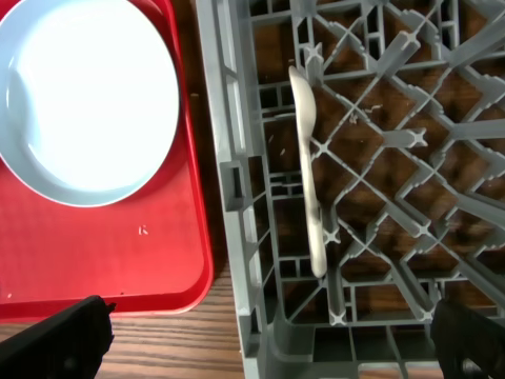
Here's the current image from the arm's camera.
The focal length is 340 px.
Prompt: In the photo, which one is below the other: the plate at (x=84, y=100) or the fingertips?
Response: the fingertips

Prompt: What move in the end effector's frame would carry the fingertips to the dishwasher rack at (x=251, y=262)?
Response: left 1.2 cm, down 6.3 cm and forward 10.7 cm

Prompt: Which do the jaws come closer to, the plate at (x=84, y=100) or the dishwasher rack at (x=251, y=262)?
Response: the dishwasher rack

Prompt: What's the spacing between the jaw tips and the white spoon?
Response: 15.4 cm

